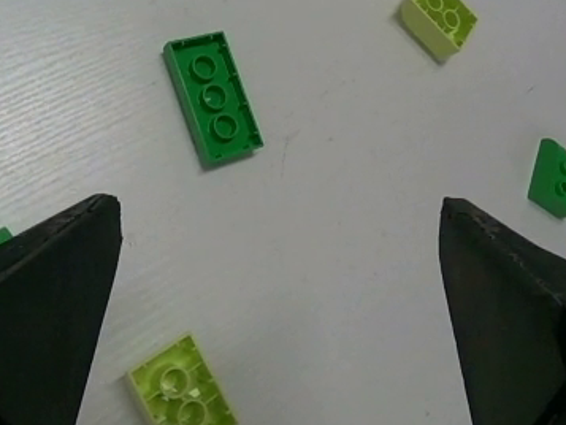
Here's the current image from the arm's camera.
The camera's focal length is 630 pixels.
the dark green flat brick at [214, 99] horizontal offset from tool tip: left 39 millimetres
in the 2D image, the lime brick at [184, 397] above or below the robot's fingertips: below
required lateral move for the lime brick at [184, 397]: left
